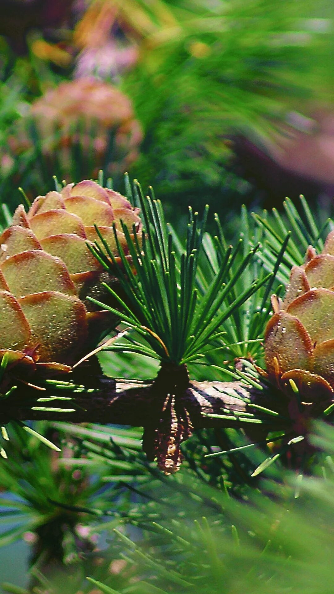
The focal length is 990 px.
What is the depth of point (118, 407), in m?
0.150
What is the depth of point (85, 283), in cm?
14.9
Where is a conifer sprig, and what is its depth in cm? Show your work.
Pixel: (174, 285)
Edge pixels: (135, 182), (204, 353)
Size in the image = √((204 - 135)² + (353 - 182)²) = 184 px
Physical size ≈ 2.8 cm
Distance from the camera = focal length × physical size / size in the image = 990 × 2.8 / 184 = 15.1 cm
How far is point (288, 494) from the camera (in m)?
0.169
